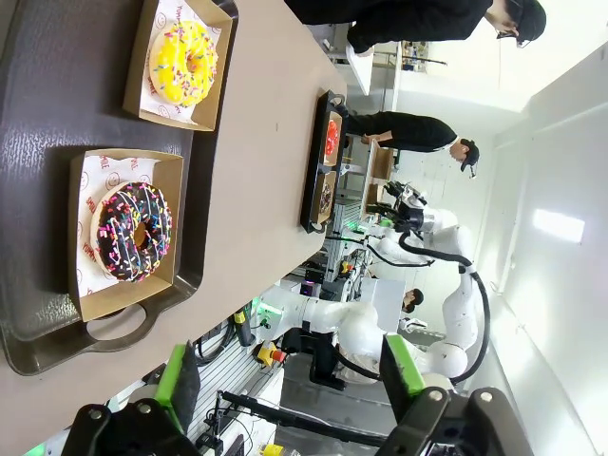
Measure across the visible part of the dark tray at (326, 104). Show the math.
True span ≈ 40.4 cm
Opposite edges: (314, 231), (334, 94)
Apparent span = √((334 − 314)² + (231 − 94)²) = 138 px
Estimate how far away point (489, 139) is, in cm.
426.2
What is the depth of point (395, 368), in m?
0.108
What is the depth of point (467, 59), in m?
3.682
